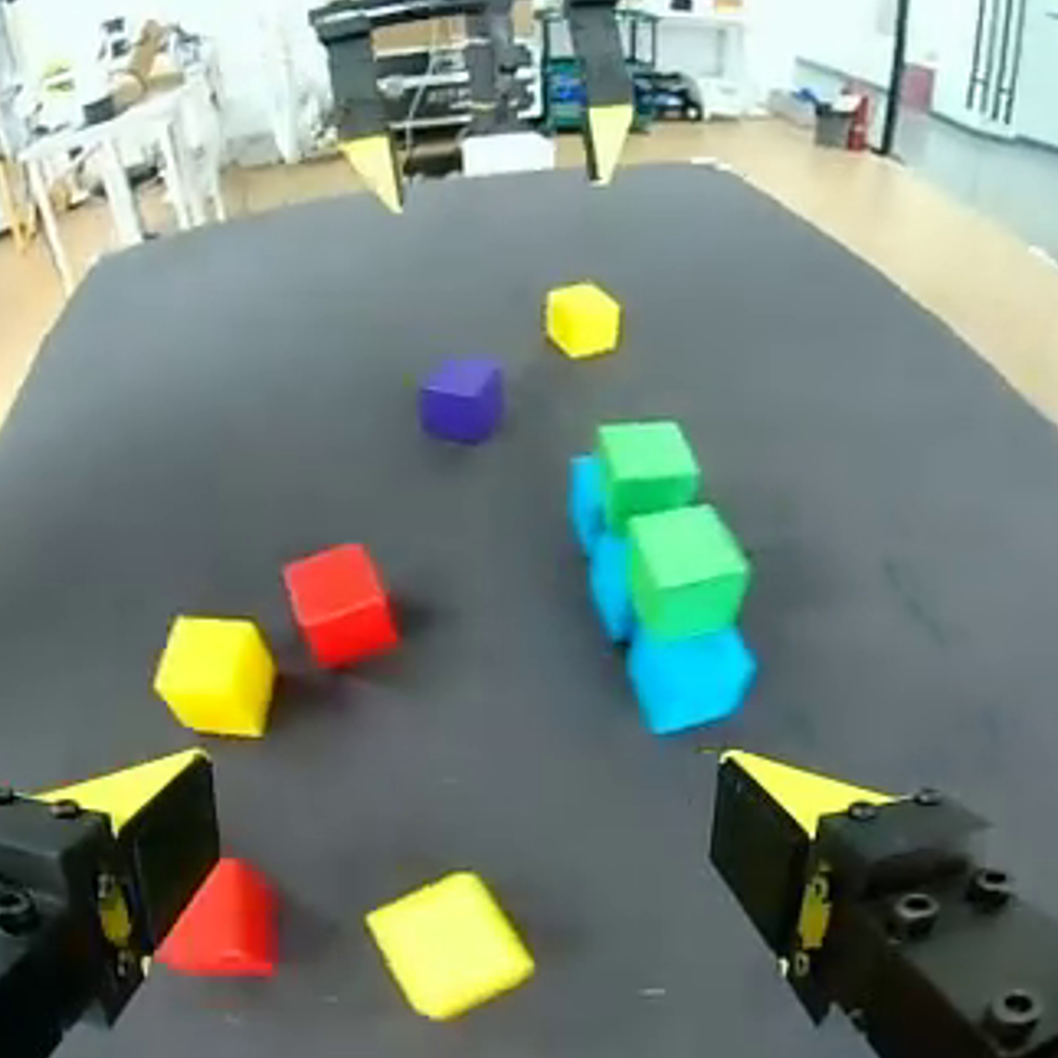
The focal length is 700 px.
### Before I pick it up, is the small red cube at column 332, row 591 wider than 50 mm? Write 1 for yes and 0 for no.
0

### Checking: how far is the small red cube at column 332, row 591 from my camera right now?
242 mm

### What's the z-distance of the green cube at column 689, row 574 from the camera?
200 mm

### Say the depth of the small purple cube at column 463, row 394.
323 mm

